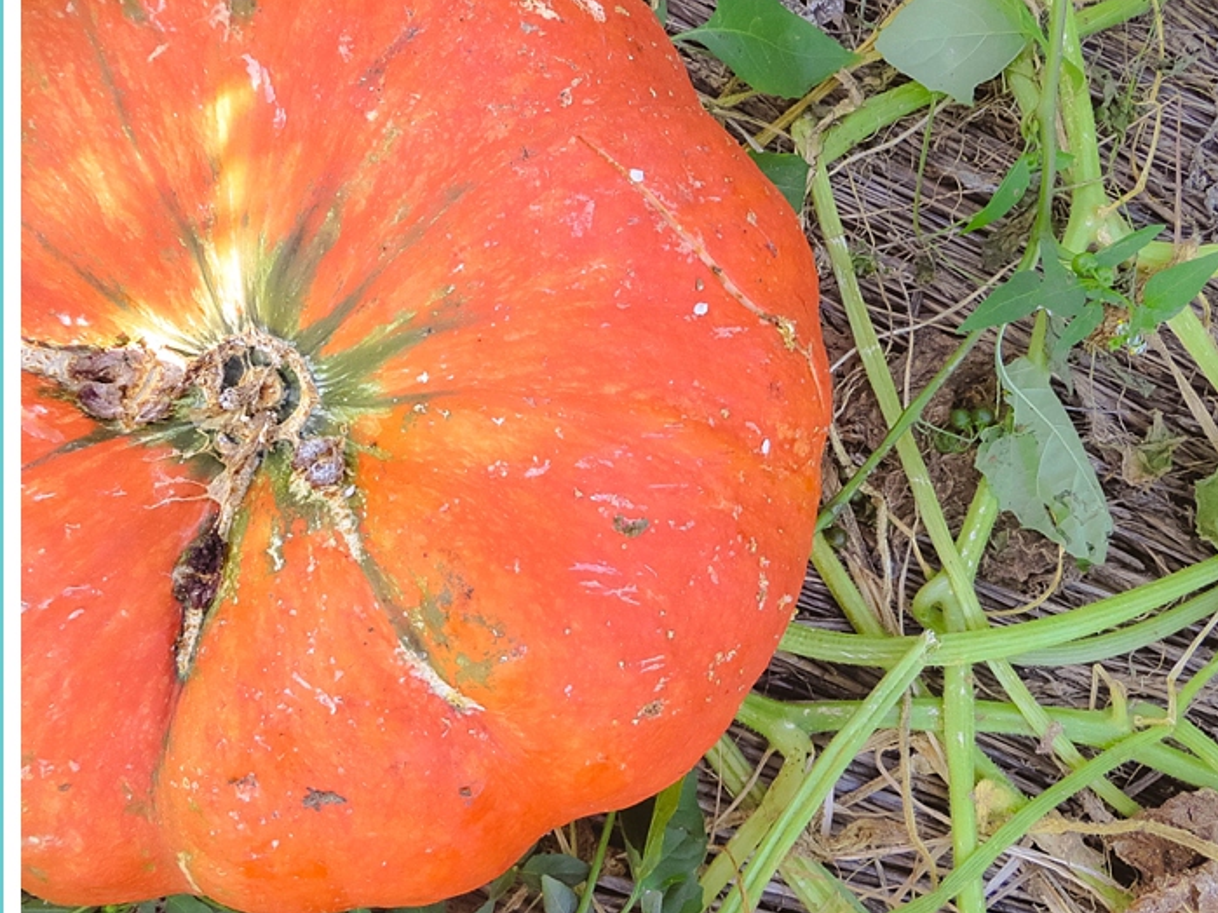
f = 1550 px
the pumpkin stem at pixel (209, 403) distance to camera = 637 mm
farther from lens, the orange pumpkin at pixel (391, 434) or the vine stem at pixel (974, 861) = The vine stem
